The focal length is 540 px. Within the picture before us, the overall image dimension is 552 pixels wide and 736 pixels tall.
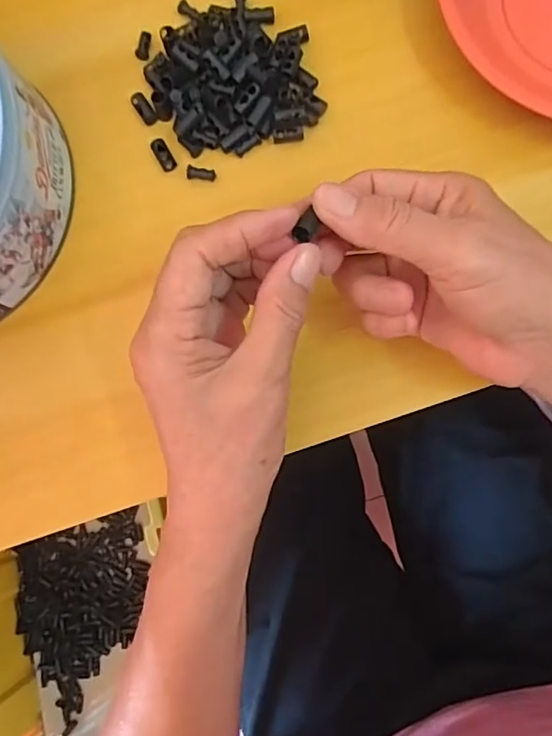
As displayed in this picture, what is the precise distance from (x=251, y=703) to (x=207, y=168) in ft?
1.170

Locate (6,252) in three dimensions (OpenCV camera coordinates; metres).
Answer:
(-0.139, -0.059, 0.280)

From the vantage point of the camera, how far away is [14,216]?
272mm

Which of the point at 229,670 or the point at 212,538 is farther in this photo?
the point at 229,670

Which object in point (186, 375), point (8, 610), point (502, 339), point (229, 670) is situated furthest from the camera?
point (8, 610)

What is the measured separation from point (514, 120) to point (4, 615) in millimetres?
857

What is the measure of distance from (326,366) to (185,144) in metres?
0.155

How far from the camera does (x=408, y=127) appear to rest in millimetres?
323

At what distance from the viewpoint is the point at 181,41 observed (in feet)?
1.050

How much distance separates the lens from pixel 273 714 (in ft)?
1.234

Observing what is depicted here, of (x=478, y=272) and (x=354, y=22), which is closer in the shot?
(x=478, y=272)

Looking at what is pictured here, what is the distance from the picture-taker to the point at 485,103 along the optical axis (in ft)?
1.053

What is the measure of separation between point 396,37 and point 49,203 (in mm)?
229

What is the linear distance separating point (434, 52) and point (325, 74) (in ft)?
0.219

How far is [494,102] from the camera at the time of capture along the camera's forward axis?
12.63 inches

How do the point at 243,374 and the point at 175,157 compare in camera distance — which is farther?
the point at 175,157

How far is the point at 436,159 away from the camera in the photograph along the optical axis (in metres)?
0.321

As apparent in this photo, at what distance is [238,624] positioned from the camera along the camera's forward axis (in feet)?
0.851

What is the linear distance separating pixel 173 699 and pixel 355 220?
22.1cm

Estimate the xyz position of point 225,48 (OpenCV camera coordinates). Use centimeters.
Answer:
(-3.0, -18.7, 31.8)

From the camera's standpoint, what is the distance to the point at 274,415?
0.719ft

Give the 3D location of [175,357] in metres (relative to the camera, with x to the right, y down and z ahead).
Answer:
(-0.039, -0.004, 0.210)

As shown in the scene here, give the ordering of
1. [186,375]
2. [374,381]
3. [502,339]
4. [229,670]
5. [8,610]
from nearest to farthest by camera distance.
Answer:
1. [186,375]
2. [502,339]
3. [229,670]
4. [374,381]
5. [8,610]
